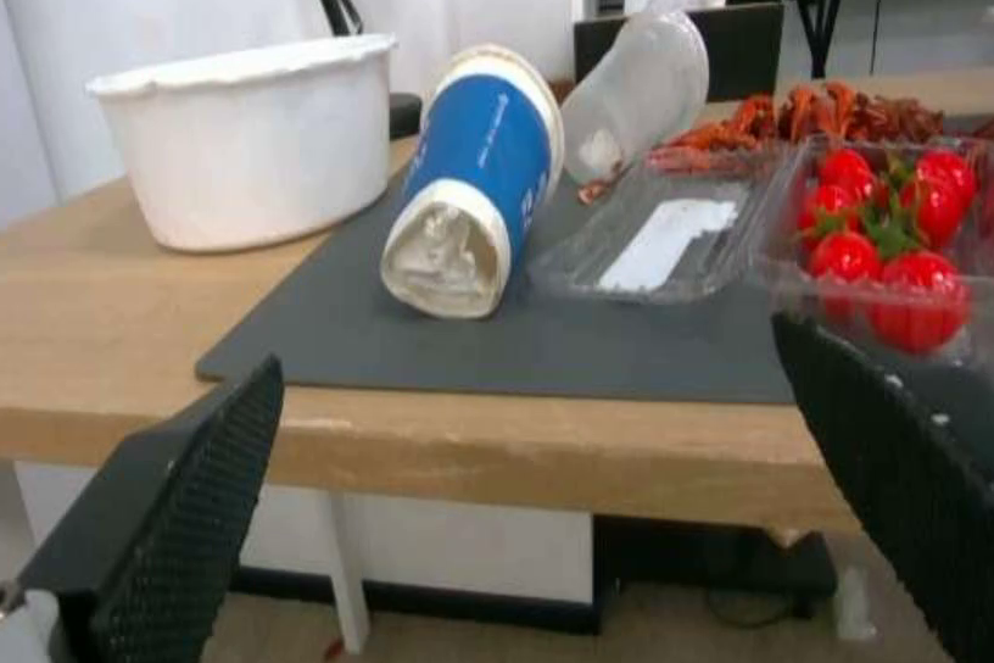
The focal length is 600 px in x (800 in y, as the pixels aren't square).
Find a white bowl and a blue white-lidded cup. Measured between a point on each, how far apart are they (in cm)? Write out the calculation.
White bowl: pixel (257, 146), depth ≈ 39.0 cm
Blue white-lidded cup: pixel (489, 159), depth ≈ 29.7 cm
Gap across the image ≈ 15.2 cm
Depth gap = 39.0 - 29.7 = 9.3 cm
Straight-line distance = √(gap across the image² + depth gap²) = √(15.2² + 9.3²) = 17.8 cm
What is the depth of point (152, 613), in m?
0.077
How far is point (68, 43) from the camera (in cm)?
97.5
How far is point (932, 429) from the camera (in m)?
0.077
